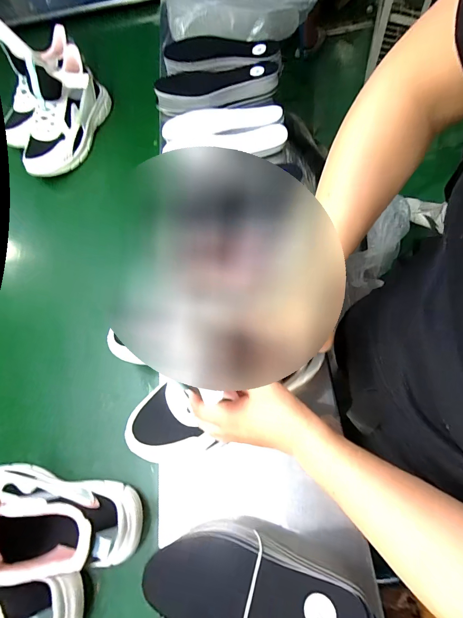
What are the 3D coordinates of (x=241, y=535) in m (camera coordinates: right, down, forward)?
(0.010, 0.238, 0.341)

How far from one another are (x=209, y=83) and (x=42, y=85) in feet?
1.033

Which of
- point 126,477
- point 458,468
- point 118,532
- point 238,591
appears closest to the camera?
point 458,468

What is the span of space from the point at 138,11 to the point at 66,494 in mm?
1191

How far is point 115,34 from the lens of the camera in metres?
0.986

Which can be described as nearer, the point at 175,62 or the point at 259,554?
the point at 259,554

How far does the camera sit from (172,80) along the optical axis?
66.4cm

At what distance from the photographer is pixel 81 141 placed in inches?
26.72

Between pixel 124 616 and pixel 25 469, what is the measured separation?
0.726 ft

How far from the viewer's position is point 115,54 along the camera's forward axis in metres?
1.051

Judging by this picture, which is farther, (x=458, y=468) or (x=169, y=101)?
(x=169, y=101)

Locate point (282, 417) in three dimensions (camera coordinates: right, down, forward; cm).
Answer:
(4.4, 9.5, 28.4)

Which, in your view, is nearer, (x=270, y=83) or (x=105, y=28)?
(x=270, y=83)

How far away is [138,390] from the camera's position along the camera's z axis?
0.485 meters

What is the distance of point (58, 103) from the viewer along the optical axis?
63.9cm

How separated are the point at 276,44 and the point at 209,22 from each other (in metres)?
0.147

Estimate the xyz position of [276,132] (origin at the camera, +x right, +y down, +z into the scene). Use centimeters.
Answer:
(8.1, -32.1, 59.3)

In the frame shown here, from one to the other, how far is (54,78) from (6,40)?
114mm

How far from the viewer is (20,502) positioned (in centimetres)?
35.7

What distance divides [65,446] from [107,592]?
18.5 centimetres

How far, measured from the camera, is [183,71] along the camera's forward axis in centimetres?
67.2

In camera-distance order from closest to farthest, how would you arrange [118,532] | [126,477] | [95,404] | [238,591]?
1. [238,591]
2. [118,532]
3. [126,477]
4. [95,404]

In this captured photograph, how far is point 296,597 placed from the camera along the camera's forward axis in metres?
0.306
